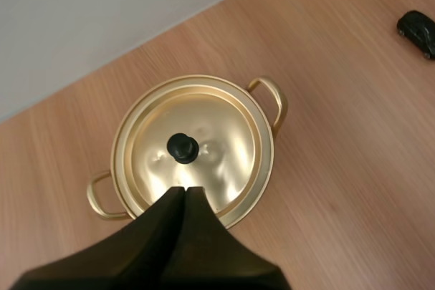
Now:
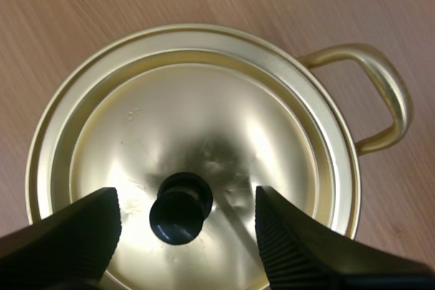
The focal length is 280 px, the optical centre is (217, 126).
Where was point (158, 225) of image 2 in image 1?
[172, 147]
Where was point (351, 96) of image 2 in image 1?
[293, 121]
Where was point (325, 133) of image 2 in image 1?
[255, 118]
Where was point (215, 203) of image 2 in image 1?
[200, 152]
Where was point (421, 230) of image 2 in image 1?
[349, 206]
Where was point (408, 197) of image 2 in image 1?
[337, 183]
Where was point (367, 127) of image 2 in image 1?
[305, 139]
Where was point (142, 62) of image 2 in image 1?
[173, 91]
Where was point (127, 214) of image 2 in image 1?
[157, 162]
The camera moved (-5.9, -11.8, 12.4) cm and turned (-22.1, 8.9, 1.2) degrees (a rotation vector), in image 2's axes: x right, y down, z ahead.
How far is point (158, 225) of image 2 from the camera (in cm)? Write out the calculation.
Same point in image 1: (172, 147)
Lens distortion: small
Corrected for the turn = (172, 147) rotated by (22.1, -8.9, -1.2) degrees = (121, 36)
Shift in y = 36 − 225 = -189 px
Pixels from centre = 36 − 126 = -90 px
Depth = (focal length × move down − pixels from centre × move ahead) / shift = (280 × (-11.8) − (-90) × 12.4) / (-189) = (-3304 − (-1116)) / (-189) = -2188 / (-189) = 11.6 cm
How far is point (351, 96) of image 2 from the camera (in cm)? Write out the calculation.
Same point in image 1: (293, 121)
Lens distortion: small
Corrected for the turn = (293, 121) rotated by (22.1, -8.9, -1.2) degrees = (251, 7)
Shift in x = 251 − 351 = -100 px
Pixels from centre = 251 − 217 = 34 px
Depth = (focal length × move right − pixels from centre × move ahead) / shift = (280 × (-5.9) − 34 × 12.4) / (-100) = (-1652 − 421.6) / (-100) = -2073.6 / (-100) = 20.7 cm
